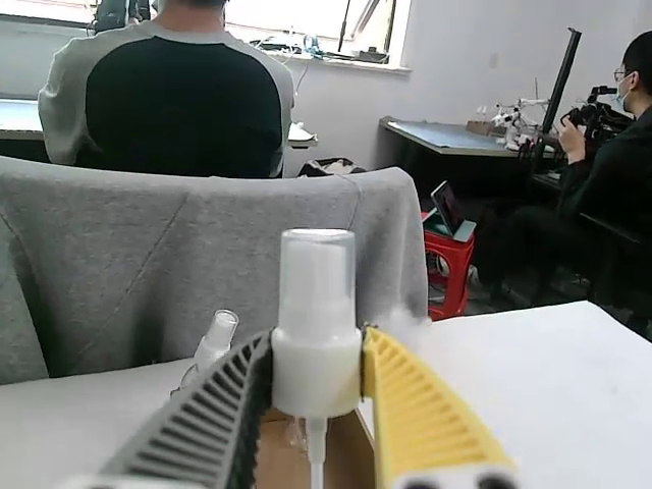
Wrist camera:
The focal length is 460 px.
Query: State how much farther from the camera the surface at [171, 53] is than the surface at [378, 338]. In millimeters, please.
Result: by 586 mm
Query: Guess how far the surface at [427, 30] is from the lens. In millimeters, please.
Result: Somewhere near 2386 mm.
Query: Please tell me the depth of the surface at [193, 286] as seen from the camera. In millimeters, please.
Result: 484 mm from the camera.
